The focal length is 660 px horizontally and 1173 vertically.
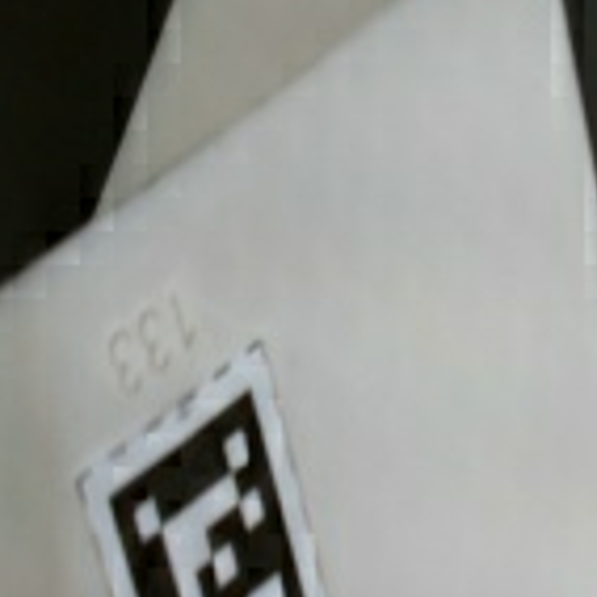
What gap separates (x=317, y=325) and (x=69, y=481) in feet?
0.108

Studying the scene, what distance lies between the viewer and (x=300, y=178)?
0.086m

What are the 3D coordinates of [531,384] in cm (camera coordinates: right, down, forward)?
(3.3, 0.7, 9.1)

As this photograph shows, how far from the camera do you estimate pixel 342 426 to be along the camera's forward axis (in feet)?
0.292

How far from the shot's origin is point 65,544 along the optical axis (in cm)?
8.6

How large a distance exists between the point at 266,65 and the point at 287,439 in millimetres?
42

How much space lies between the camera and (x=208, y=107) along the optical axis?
115 mm

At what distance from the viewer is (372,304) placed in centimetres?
8.8

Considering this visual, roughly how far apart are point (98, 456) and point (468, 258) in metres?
0.050

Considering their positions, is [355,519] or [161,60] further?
[161,60]

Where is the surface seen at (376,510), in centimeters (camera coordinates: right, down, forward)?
(1.1, 1.6, 9.0)

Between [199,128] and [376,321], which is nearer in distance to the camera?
[376,321]

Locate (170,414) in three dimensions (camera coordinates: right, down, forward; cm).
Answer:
(-1.6, 0.8, 8.6)

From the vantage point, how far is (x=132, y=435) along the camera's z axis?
0.283 feet

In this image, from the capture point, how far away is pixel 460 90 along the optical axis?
8.7 cm

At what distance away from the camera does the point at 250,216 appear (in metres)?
0.086

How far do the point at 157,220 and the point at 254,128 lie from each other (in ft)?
0.045

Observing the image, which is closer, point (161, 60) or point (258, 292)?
point (258, 292)

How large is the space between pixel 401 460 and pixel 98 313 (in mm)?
41

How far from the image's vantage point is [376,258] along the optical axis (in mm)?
88
